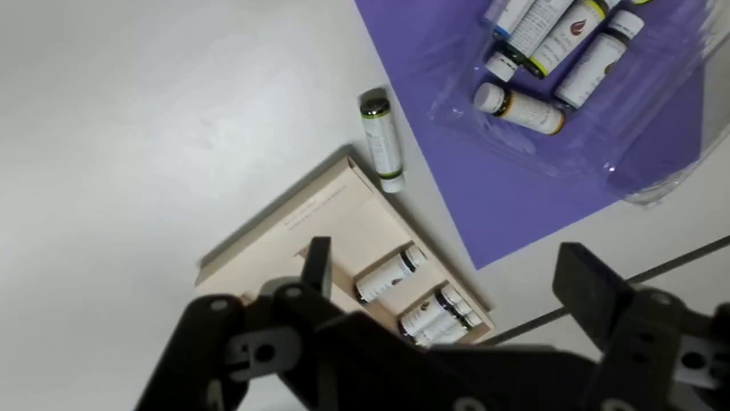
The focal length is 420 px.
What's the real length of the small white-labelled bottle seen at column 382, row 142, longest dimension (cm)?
Roughly 8.8cm at its longest.
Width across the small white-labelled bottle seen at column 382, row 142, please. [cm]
About 2.5cm.
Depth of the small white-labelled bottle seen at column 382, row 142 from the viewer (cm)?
33.3cm.
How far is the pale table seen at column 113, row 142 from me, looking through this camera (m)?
Somewhere near 0.316m.
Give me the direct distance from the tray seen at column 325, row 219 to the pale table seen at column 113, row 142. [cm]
Best guess: 17.2cm.
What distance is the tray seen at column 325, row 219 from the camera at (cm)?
About 35.7cm from the camera.
